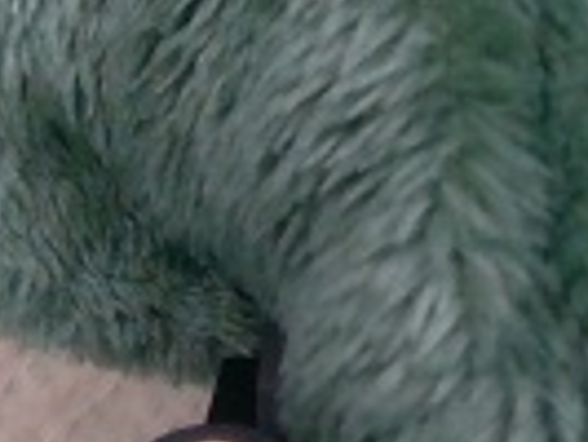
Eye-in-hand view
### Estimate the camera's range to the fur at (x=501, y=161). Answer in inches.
2.8

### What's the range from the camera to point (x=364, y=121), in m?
0.073

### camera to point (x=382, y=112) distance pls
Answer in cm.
7.2

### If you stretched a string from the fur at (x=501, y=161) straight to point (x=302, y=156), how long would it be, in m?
0.015

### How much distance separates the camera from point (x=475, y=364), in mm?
68

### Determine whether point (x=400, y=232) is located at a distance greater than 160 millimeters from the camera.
no

